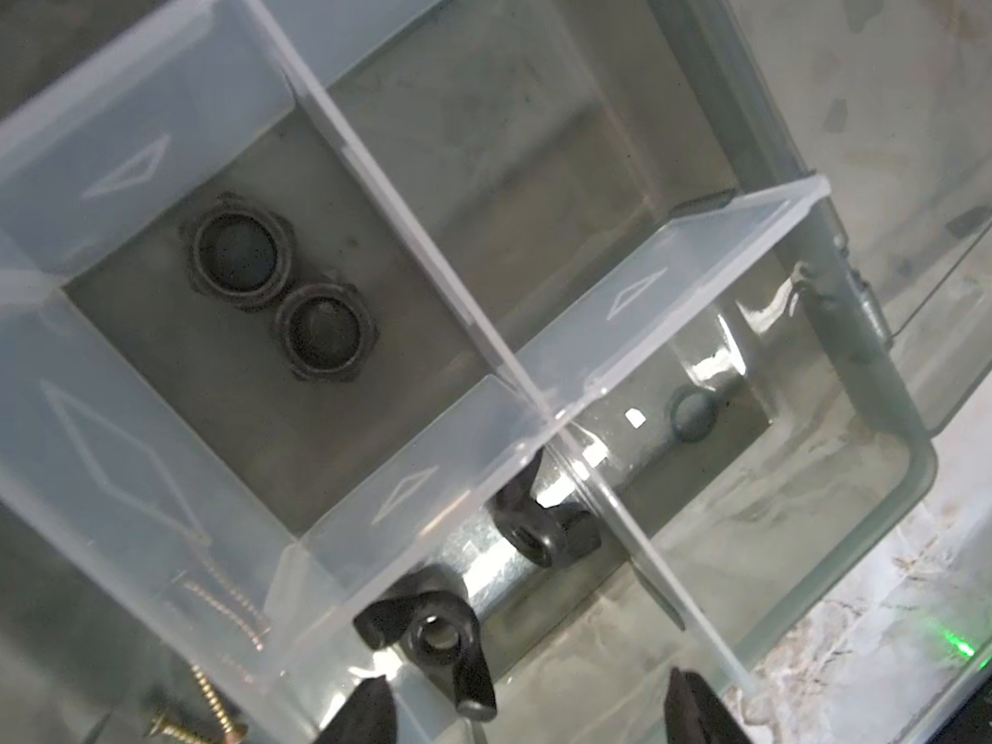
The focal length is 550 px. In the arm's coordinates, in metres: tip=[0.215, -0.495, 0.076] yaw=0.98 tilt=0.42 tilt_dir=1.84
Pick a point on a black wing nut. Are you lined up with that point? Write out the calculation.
Black wing nut: pixel (436, 633)
Spot straight below the gripper: (465, 560)
Offset right in the image ≈ -0.010 m
Offset up in the image ≈ -0.014 m
Image right, in the arm's axes = (cos(yaw), sin(yaw)) = (cos(0.98), sin(0.98)) = (0.557, 0.830)
Image up, in the arm's axes = (-sin(yaw), cos(yaw)) = (-0.830, 0.557)
Move = offset right × image right + offset up × image up = -0.010 × (0.557, 0.830) + (-0.014) × (-0.830, 0.557) = (0.006, -0.016) m
Target = tip + move = (0.215, -0.495) + (0.006, -0.016) = (0.221, -0.511) m
Distance to move = √(0.006² + (-0.016)²) = 0.017 m
Lined up (within 0.02 m)? 0.017 < 0.02, so yes
